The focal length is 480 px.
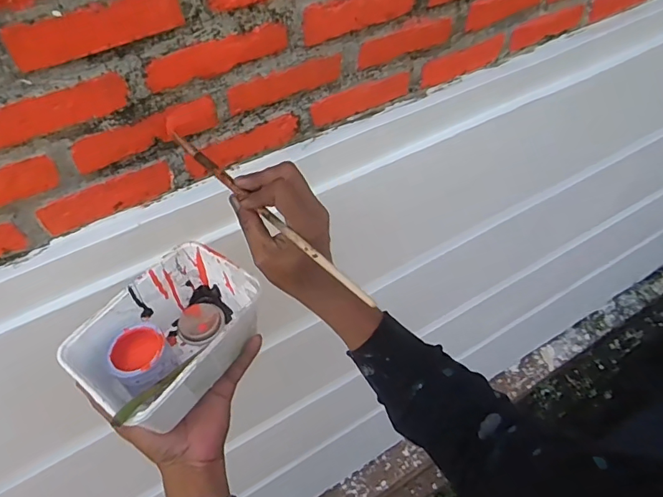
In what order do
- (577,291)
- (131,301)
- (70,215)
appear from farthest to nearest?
(577,291) > (70,215) > (131,301)

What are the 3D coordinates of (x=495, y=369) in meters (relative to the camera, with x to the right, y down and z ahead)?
(0.592, 0.438, 1.780)

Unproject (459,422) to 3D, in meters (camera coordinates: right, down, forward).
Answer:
(0.116, 0.159, 0.446)

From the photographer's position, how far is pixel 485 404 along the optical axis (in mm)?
458

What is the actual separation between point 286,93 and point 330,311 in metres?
0.282

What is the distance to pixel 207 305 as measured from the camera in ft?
1.690

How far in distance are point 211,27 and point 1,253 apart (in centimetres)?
33.0

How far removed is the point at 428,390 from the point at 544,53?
627 mm

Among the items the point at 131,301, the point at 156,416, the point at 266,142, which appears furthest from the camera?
the point at 266,142

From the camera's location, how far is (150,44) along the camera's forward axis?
1.516 ft

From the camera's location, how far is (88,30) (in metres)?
0.421

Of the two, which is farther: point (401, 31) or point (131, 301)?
point (401, 31)

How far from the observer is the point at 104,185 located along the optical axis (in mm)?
524

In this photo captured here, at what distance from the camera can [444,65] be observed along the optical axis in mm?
708

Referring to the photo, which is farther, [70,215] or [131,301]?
[70,215]

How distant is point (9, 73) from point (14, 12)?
53 millimetres

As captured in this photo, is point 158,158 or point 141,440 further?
point 158,158

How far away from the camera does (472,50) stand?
2.359 feet

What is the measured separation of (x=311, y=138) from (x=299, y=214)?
24.3cm

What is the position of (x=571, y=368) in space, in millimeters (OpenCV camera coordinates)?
(894, 451, 1858)

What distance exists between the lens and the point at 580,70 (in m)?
0.860

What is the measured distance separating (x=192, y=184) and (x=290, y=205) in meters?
0.214

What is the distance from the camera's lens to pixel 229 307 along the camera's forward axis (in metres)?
0.524
